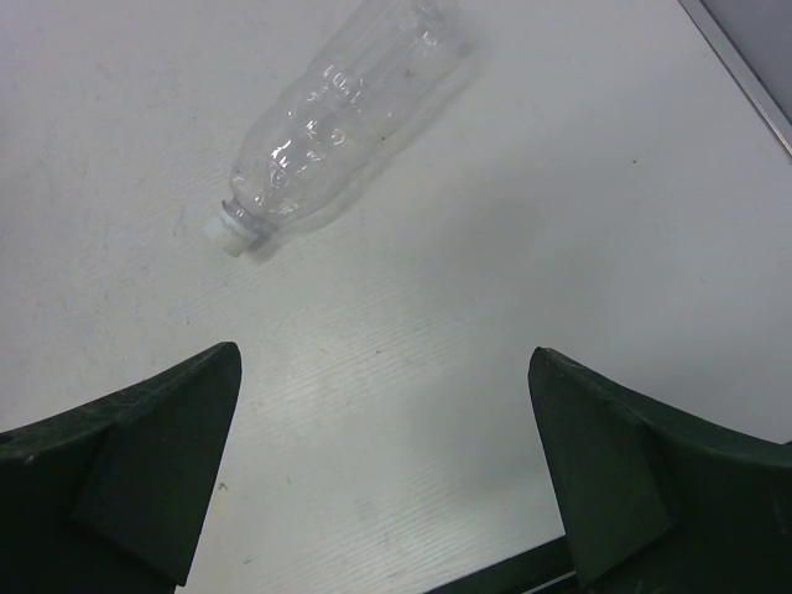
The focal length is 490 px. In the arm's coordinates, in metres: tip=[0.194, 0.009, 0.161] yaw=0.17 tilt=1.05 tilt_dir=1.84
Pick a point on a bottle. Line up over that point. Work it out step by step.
Bottle: pixel (369, 79)
Spot straight below the gripper: (432, 368)
Error right in the picture ≈ -0.034 m
Error up in the picture ≈ 0.183 m
Picture right, in the arm's axes = (cos(yaw), sin(yaw)) = (cos(0.17), sin(0.17)) = (0.986, 0.169)
Picture up, in the arm's axes = (-sin(yaw), cos(yaw)) = (-0.169, 0.986)
Move = error right × picture right + error up × picture up = -0.034 × (0.986, 0.169) + 0.183 × (-0.169, 0.986) = (-0.064, 0.175) m
Goal = tip + move = (0.194, 0.009) + (-0.064, 0.175) = (0.130, 0.184) m
Distance to move = √((-0.064)² + 0.175²) = 0.186 m
Lined up before the move (within 0.02 m)? 0.186 ≥ 0.02, so no
